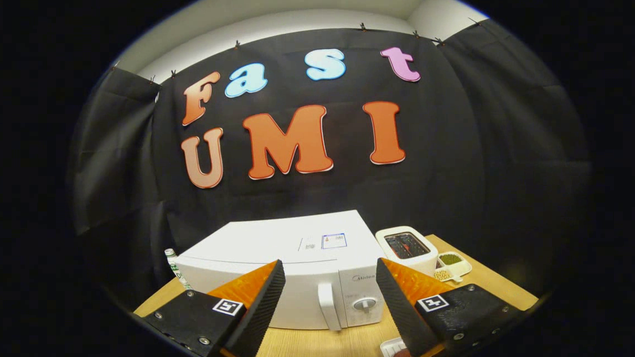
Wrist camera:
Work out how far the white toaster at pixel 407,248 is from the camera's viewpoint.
About 334 mm.

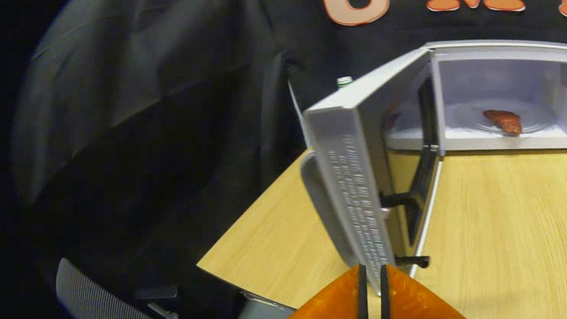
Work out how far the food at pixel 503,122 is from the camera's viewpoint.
About 348 mm.

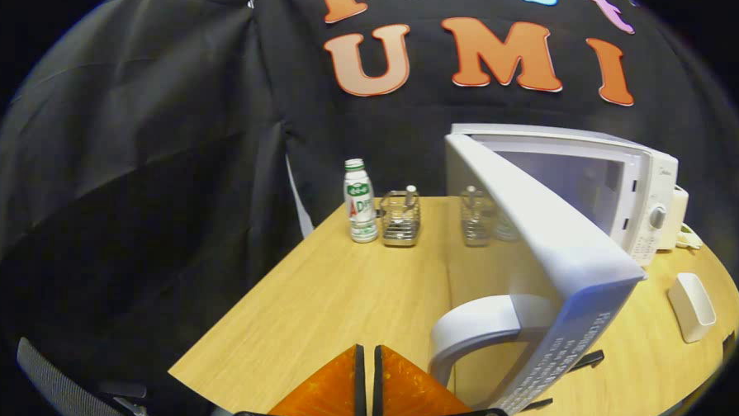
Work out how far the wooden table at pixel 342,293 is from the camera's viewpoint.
About 399 mm.

